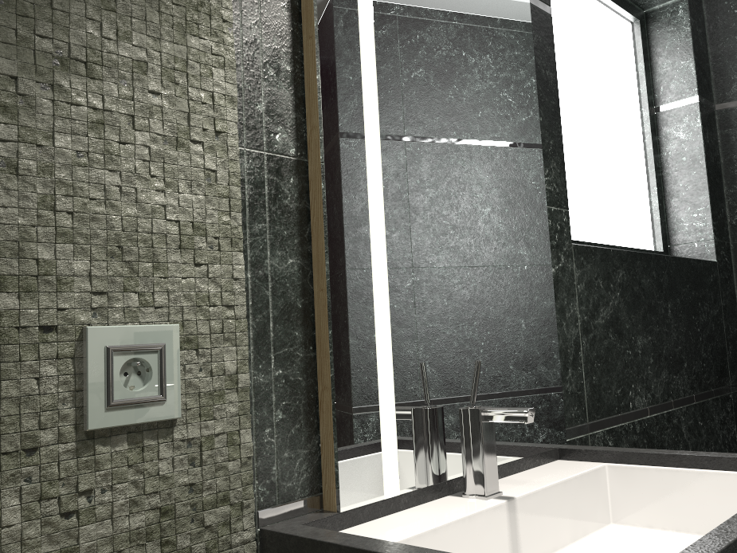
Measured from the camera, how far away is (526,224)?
5.13ft

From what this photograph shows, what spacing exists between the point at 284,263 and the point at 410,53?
51cm

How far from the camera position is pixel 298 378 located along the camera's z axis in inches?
45.3

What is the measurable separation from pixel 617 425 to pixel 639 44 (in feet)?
5.42

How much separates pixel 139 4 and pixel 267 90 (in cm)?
23

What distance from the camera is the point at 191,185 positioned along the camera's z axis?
1.06 metres

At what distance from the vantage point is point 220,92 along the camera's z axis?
1.11 m

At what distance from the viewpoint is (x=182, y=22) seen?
3.54 ft

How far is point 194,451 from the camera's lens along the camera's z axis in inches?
40.1

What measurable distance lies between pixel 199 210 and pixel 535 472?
2.81 ft

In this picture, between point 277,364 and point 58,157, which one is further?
point 277,364

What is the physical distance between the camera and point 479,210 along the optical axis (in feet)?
4.75

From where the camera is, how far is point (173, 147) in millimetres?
1048

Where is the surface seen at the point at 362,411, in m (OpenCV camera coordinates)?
(-0.01, 0.22, 1.17)

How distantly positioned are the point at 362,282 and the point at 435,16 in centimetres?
61

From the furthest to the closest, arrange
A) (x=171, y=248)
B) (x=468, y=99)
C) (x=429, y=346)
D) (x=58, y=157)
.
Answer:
(x=468, y=99) → (x=429, y=346) → (x=171, y=248) → (x=58, y=157)

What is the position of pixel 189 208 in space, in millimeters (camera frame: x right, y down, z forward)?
(-256, -99, 1051)

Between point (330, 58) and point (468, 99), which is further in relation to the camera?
point (468, 99)

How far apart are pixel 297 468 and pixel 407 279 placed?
378mm

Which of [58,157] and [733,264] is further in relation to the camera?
[733,264]

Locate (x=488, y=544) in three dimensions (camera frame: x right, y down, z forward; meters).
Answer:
(0.20, 0.45, 1.16)

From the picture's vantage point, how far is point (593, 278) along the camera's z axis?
6.03ft

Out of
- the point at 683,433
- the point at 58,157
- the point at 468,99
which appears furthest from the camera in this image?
the point at 683,433
